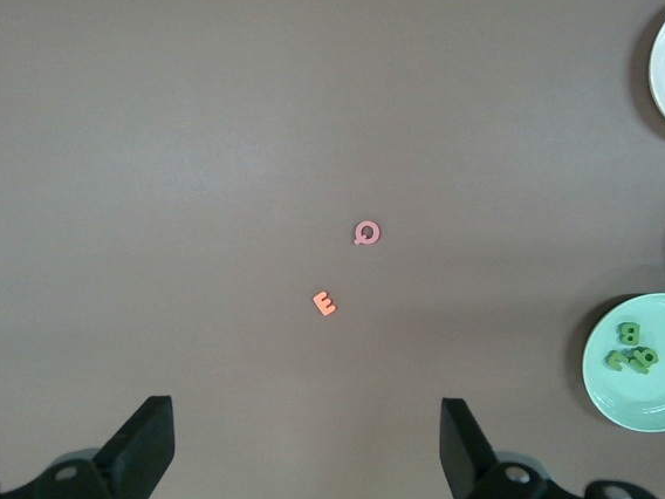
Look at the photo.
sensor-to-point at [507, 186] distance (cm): 62.5
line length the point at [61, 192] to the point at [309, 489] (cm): 57.3
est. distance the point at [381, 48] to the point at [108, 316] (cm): 54.7
